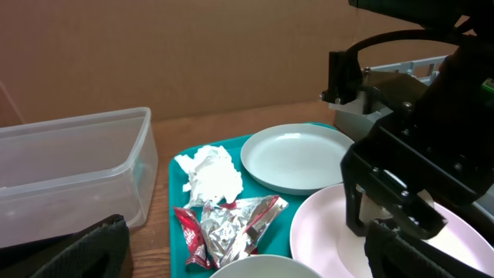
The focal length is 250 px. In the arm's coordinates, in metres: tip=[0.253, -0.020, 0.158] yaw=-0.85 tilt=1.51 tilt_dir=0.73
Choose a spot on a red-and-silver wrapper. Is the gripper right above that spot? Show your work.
Red-and-silver wrapper: pixel (235, 222)
Spot straight below the gripper: below the image
Gap right in the image ≈ -0.024 m
Gap up in the image ≈ 0.129 m
Image right, in the arm's axes = (cos(yaw), sin(yaw)) = (cos(-0.85), sin(-0.85)) = (0.660, -0.751)
Image up, in the arm's axes = (-sin(yaw), cos(yaw)) = (0.751, 0.660)
Move = gap right × image right + gap up × image up = -0.024 × (0.660, -0.751) + 0.129 × (0.751, 0.660) = (0.081, 0.103) m
Target = tip + move = (0.253, -0.020) + (0.081, 0.103) = (0.334, 0.083) m
Length of the move = √(0.081² + 0.103²) = 0.131 m
Lined up (within 0.02 m)? 0.131 ≥ 0.02, so no
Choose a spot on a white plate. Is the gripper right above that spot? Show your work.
White plate: pixel (292, 154)
Spot straight below the gripper: below the image
Gap right in the image ≈ 0.062 m
Gap up in the image ≈ 0.294 m
Image right, in the arm's axes = (cos(yaw), sin(yaw)) = (cos(-0.85), sin(-0.85)) = (0.660, -0.751)
Image up, in the arm's axes = (-sin(yaw), cos(yaw)) = (0.751, 0.660)
Move = gap right × image right + gap up × image up = 0.062 × (0.660, -0.751) + 0.294 × (0.751, 0.660) = (0.262, 0.147) m
Target = tip + move = (0.253, -0.020) + (0.262, 0.147) = (0.515, 0.127) m
Length of the move = √(0.262² + 0.147²) = 0.300 m
Lined up (within 0.02 m)? 0.300 ≥ 0.02, so no
